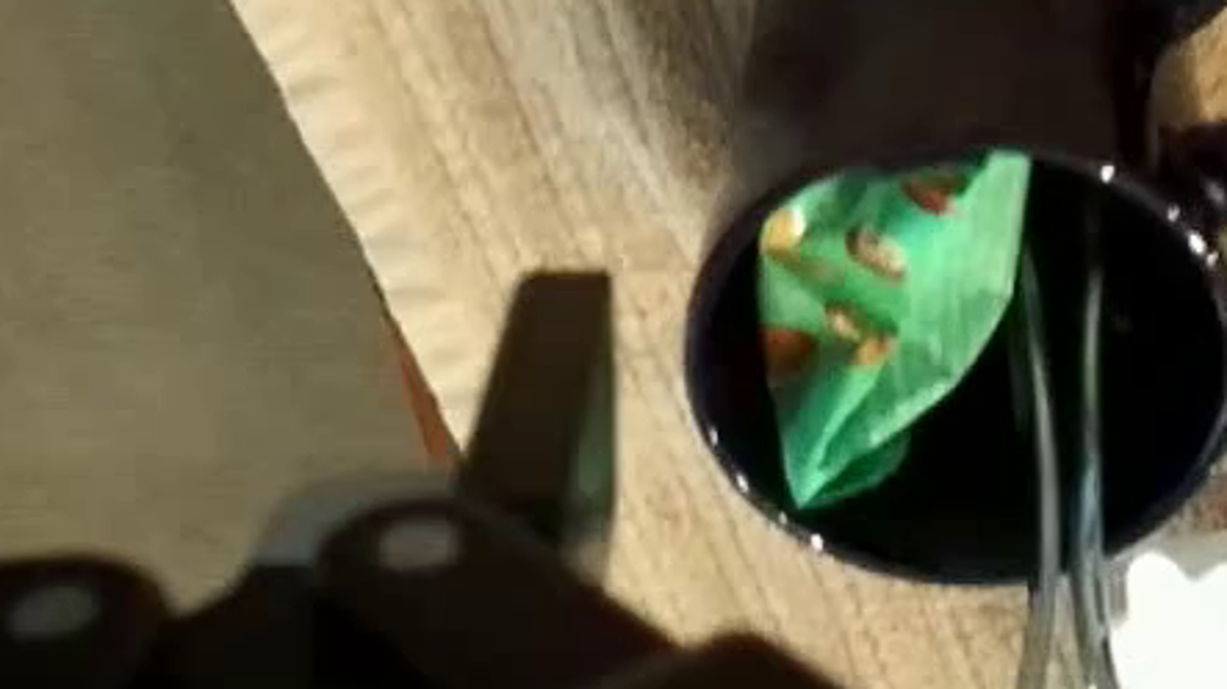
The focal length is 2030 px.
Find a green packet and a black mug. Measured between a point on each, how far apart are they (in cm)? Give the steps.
Green packet: at (884, 250), depth ≈ 31.1 cm
Black mug: at (970, 6), depth ≈ 31.7 cm
Gap across the image ≈ 4.0 cm
Depth gap = 31.7 - 31.1 = 0.6 cm
Straight-line distance = sqrt(gap across the image^2 + depth gap^2) = sqrt(4.0^2 + 0.6^2) = 4.0 cm
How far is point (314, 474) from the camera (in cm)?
146.0
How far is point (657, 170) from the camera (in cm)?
39.7
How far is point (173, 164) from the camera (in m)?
1.343
